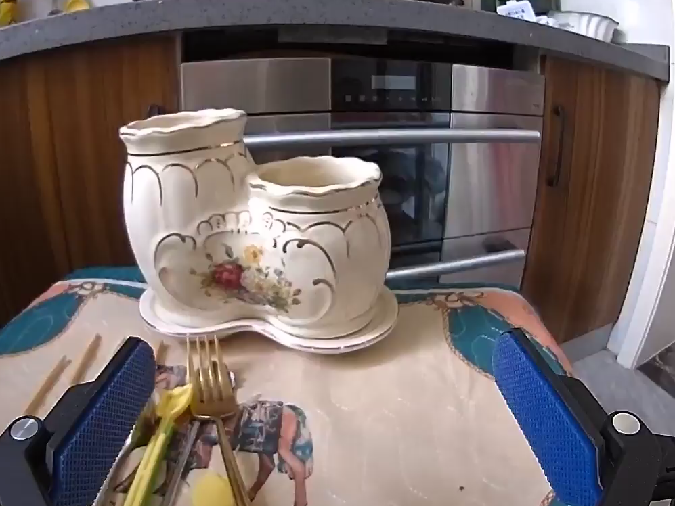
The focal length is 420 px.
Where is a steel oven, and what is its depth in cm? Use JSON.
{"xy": [450, 136], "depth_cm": 57.0}
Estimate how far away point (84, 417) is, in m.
0.070
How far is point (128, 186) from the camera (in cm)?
23.5
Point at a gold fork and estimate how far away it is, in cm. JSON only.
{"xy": [213, 393], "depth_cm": 22.0}
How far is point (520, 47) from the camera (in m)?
0.673
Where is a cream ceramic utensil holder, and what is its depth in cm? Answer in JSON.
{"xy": [284, 243], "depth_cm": 22.5}
